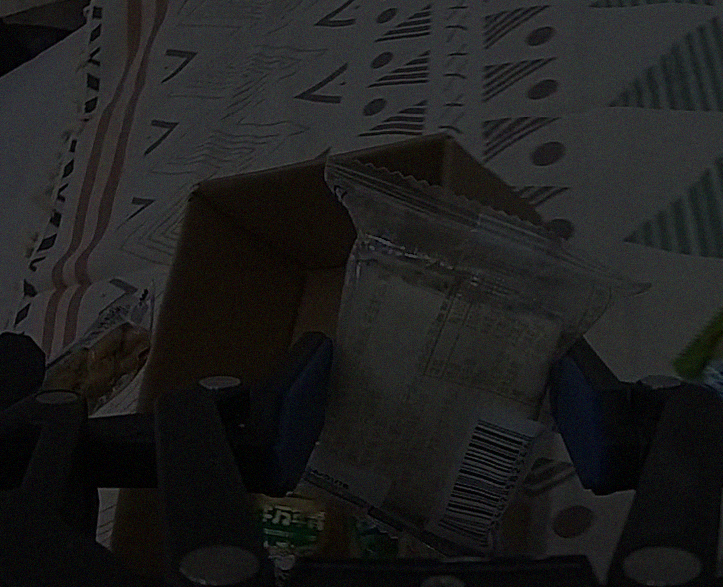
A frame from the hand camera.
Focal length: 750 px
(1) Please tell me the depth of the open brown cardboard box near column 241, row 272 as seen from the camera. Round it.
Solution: I'd say 0.40 m.
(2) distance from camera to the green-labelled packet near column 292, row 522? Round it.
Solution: That's 0.35 m.
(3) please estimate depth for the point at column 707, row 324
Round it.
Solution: The depth is 0.28 m.
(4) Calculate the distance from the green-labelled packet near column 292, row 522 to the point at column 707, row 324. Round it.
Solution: It's about 0.21 m.
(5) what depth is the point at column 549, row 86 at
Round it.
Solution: Depth: 0.40 m.
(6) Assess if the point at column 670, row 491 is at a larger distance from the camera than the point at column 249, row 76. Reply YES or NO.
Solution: NO
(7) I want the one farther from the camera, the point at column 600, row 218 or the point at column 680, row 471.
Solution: Probably the point at column 600, row 218.
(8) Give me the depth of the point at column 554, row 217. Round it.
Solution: Its depth is about 0.37 m.
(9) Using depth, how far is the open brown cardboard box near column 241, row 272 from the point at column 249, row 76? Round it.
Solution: Close to 0.26 m.
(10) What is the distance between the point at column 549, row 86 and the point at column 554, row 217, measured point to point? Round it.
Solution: Roughly 0.09 m.
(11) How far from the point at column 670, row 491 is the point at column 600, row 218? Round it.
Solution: Close to 0.30 m.
